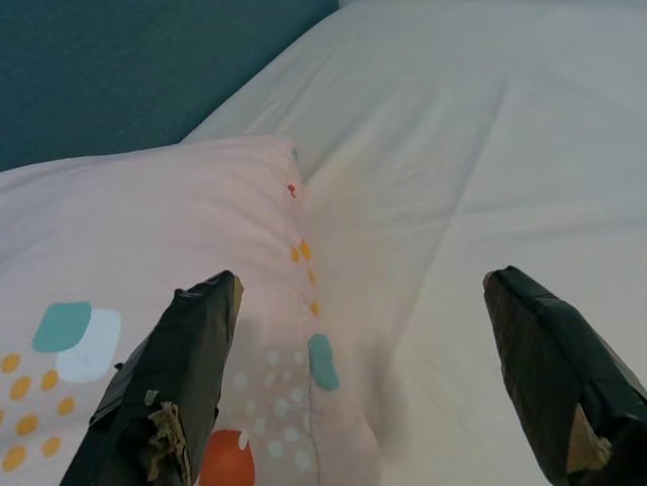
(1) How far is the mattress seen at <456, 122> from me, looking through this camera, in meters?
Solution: 0.483 meters
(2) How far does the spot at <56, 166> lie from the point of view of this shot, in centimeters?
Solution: 26.5 centimeters
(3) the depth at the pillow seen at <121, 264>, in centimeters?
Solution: 21.9 centimeters
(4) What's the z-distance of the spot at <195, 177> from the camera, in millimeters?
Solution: 275 millimeters
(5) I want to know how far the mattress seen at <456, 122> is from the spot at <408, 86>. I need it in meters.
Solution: 0.110 meters
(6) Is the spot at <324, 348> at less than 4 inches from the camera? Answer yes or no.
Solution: No
